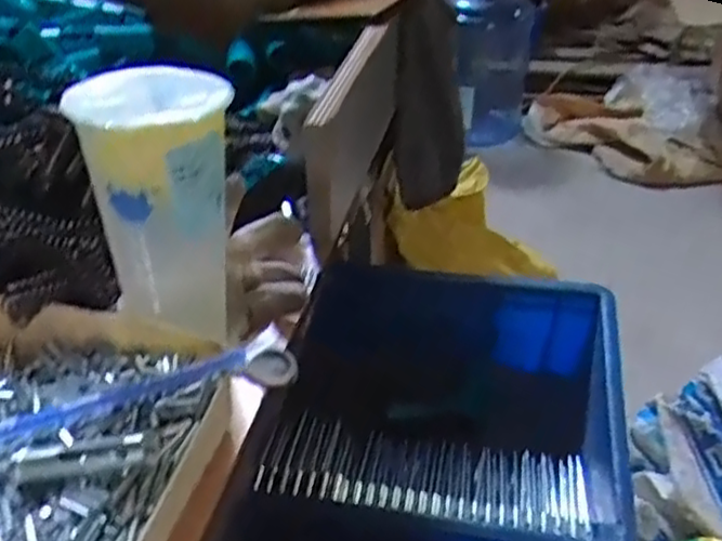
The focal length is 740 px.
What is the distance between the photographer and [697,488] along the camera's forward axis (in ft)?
2.93

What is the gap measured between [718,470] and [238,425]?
2.186 ft

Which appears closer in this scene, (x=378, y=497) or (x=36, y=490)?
(x=36, y=490)

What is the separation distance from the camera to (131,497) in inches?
14.41

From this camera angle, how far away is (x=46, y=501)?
369 millimetres

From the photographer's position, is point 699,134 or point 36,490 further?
point 699,134

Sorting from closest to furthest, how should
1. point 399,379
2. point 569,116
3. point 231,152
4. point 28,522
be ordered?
point 28,522, point 231,152, point 399,379, point 569,116

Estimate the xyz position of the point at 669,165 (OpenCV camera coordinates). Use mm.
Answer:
(712, -244, 1716)

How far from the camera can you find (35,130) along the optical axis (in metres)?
0.52

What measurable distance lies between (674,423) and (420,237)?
1.779ft

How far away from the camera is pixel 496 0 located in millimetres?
1980

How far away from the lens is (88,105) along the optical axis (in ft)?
1.30

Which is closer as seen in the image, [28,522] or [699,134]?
[28,522]

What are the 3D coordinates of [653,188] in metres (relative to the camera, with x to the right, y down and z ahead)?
(0.682, -0.191, 1.735)

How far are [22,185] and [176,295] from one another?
0.501 feet

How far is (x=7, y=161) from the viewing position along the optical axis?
508 mm

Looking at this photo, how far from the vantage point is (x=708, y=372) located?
0.97m

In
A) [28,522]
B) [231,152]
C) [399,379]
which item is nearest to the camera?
[28,522]

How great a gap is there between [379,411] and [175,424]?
464mm

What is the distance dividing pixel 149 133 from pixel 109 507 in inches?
7.24

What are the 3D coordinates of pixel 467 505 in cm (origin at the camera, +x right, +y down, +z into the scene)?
(9.8, 21.8, 68.9)

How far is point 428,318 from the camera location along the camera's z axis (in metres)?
0.78

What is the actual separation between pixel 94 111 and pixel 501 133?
2162 millimetres
